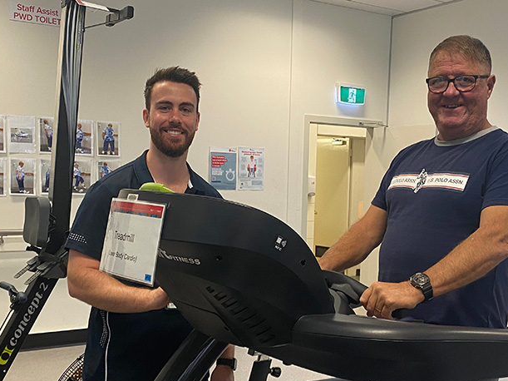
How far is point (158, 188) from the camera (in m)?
0.890
